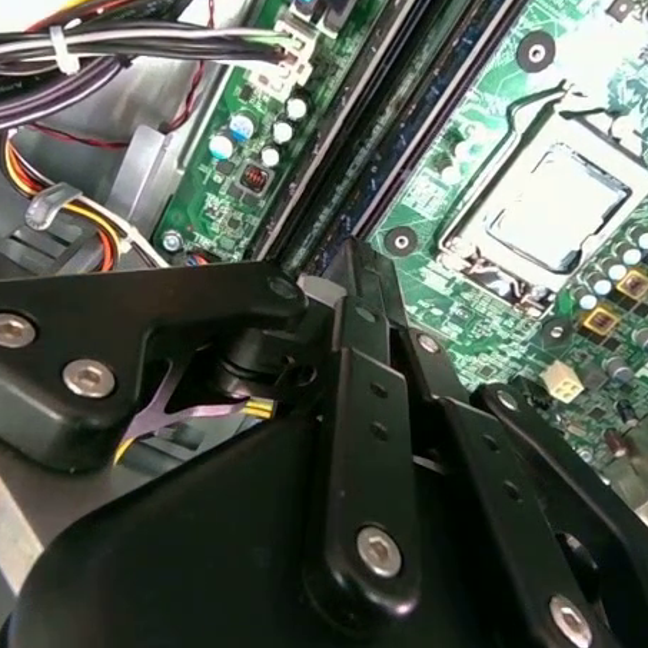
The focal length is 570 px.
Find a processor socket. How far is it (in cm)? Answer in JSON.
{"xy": [555, 190], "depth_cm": 19.4}
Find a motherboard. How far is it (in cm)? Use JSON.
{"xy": [578, 233], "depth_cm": 20.1}
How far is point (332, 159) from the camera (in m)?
0.189
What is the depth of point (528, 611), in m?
0.065
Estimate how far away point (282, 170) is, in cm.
19.1
